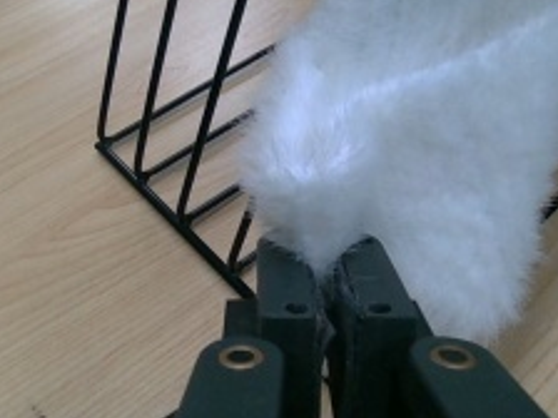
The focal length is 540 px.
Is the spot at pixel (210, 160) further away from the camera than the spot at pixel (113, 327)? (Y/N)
Y
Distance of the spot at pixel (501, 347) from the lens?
It's roughly 186 mm from the lens.
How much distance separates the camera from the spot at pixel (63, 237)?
It's roughly 218 mm from the lens.
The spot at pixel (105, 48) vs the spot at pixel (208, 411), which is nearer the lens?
That would be the spot at pixel (208, 411).
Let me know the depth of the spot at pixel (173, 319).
194 mm.
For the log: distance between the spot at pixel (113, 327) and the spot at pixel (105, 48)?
~173 mm
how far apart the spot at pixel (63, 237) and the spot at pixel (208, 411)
It's about 180 mm.
